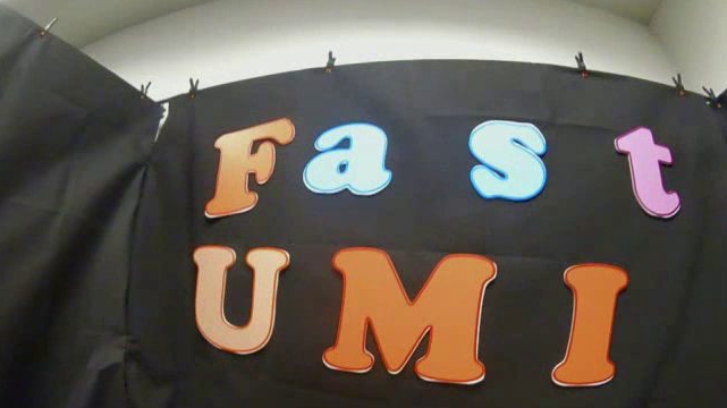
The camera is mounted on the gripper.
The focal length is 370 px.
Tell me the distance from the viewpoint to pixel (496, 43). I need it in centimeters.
123.4 centimeters or so.
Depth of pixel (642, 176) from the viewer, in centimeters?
Depth: 74.4 centimeters.
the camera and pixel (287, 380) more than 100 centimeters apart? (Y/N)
N
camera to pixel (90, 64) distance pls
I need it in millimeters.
Estimated at 883 millimeters.
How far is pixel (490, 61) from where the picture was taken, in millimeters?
I'd estimate 968 millimeters.
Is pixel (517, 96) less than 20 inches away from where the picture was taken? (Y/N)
N
